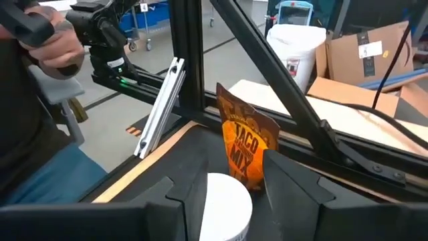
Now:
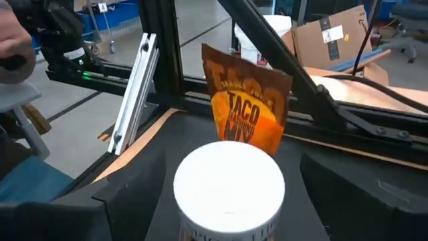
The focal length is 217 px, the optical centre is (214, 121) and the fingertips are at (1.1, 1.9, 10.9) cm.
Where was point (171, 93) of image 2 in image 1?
[193, 108]
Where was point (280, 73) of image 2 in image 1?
[272, 120]
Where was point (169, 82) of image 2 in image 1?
[192, 98]
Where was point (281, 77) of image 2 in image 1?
[271, 123]
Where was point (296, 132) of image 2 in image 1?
[297, 158]
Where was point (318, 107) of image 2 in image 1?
[319, 139]
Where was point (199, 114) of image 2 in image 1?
[215, 130]
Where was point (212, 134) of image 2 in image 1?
[223, 150]
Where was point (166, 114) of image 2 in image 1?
[186, 126]
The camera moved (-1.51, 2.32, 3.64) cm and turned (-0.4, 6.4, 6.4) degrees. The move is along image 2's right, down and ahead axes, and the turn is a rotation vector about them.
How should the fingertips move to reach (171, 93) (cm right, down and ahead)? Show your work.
Same point in image 1: (193, 108)
Lens distortion: small
Corrected for the turn = (193, 108) rotated by (0.4, -6.4, -6.4) degrees = (167, 110)
Disparity in y = 110 - 93 = 17 px
Pixels from centre = 110 - 121 = -11 px
Depth = (focal length * move down - pixels from centre * move ahead) / disparity = (217 * 2.32 - (-11) * 3.64) / 17 = (503.44 - (-40.04)) / 17 = 543.48 / 17 = 32.0 cm
Right of the camera = (x - centre x) * depth / focal length = (171 - 214) * 32.0 / 217 = -6.3 cm
Down from the camera = (y - centre y) * depth / focal length = (93 - 121) * 32.0 / 217 = -4.1 cm
From the fingertips = (right, down, depth) - fingertips = (-6.3, -4.1, 32.0) - (1.1, 1.9, 10.9) = (-7.4, -6.0, 21.1) cm
Would the fingertips close on that exact spot? no
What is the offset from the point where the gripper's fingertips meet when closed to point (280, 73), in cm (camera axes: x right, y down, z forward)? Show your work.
Same point in image 1: (272, 120)
Lens distortion: small
Corrected for the turn = (272, 120) rotated by (0.4, -6.4, -6.4) degrees = (246, 114)
Disparity in y = 114 - 73 = 41 px
Pixels from centre = 114 - 121 = -7 px
Depth = (focal length * move down - pixels from centre * move ahead) / disparity = (217 * 2.32 - (-7) * 3.64) / 41 = (503.44 - (-25.48)) / 41 = 528.92 / 41 = 12.9 cm
Right of the camera = (x - centre x) * depth / focal length = (280 - 214) * 12.9 / 217 = 3.9 cm
Down from the camera = (y - centre y) * depth / focal length = (73 - 121) * 12.9 / 217 = -2.9 cm
From the fingertips = (right, down, depth) - fingertips = (3.9, -2.9, 12.9) - (1.1, 1.9, 10.9) = (2.8, -4.8, 2.0) cm
Would the fingertips close on that exact spot? no
